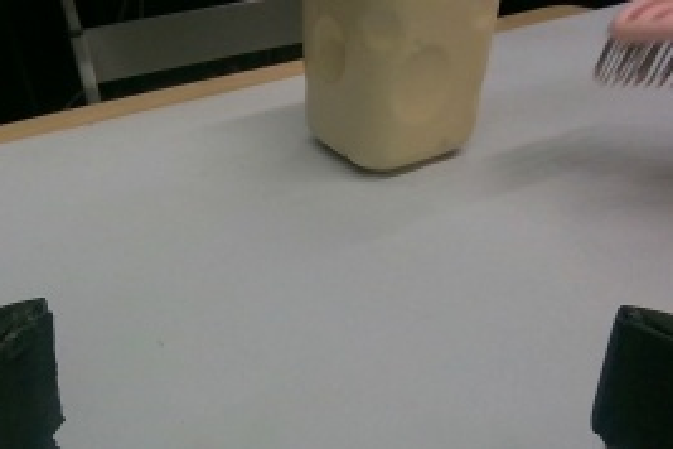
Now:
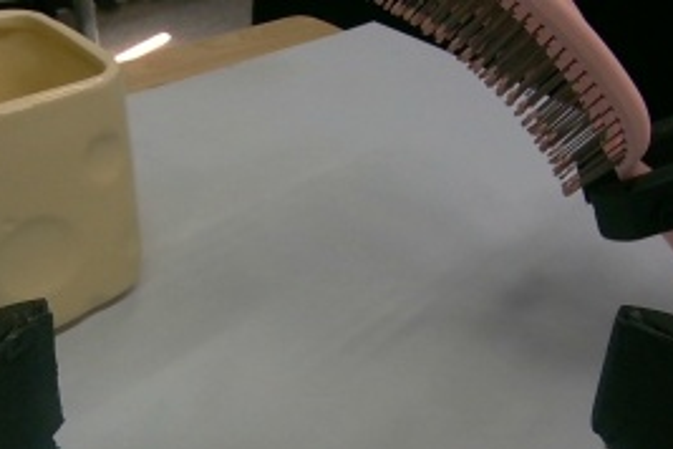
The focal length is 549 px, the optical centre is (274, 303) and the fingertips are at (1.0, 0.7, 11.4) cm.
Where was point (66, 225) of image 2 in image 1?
[446, 60]
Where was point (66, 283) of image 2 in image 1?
[430, 120]
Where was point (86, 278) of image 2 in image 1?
[442, 120]
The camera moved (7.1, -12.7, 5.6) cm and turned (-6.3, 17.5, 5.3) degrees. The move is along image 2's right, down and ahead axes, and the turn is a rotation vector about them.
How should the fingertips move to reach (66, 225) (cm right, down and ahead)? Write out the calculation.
In image 1: (446, 60)
Lens distortion: small
Corrected for the turn = (446, 60) rotated by (6.3, -17.5, -5.3) degrees = (252, -12)
Disparity in y = -12 - 225 = -237 px
Pixels from centre = -12 - 303 = -315 px
Depth = (focal length * move down - pixels from centre * move ahead) / disparity = (549 * (-12.7) - (-315) * 5.6) / (-237) = (-6972.3 - (-1764)) / (-237) = -5208.3 / (-237) = 22.0 cm
Right of the camera = (x - centre x) * depth / focal length = (66 - 274) * 22.0 / 549 = -8.3 cm
Down from the camera = (y - centre y) * depth / focal length = (225 - 303) * 22.0 / 549 = -3.1 cm
From the fingertips = (right, down, depth) - fingertips = (-8.3, -3.1, 22.0) - (1.0, 0.7, 11.4) = (-9.3, -3.8, 10.6) cm
Between the fingers? no
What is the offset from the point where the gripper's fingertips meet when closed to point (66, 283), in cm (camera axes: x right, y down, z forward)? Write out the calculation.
In image 1: (430, 120)
Lens distortion: small
Corrected for the turn = (430, 120) rotated by (6.3, -17.5, -5.3) degrees = (241, 51)
Disparity in y = 51 - 283 = -232 px
Pixels from centre = 51 - 303 = -252 px
Depth = (focal length * move down - pixels from centre * move ahead) / disparity = (549 * (-12.7) - (-252) * 5.6) / (-232) = (-6972.3 - (-1411.2)) / (-232) = -5561.1 / (-232) = 24.0 cm
Right of the camera = (x - centre x) * depth / focal length = (66 - 274) * 24.0 / 549 = -9.1 cm
Down from the camera = (y - centre y) * depth / focal length = (283 - 303) * 24.0 / 549 = -0.9 cm
From the fingertips = (right, down, depth) - fingertips = (-9.1, -0.9, 24.0) - (1.0, 0.7, 11.4) = (-10.1, -1.6, 12.6) cm
Between the fingers? no
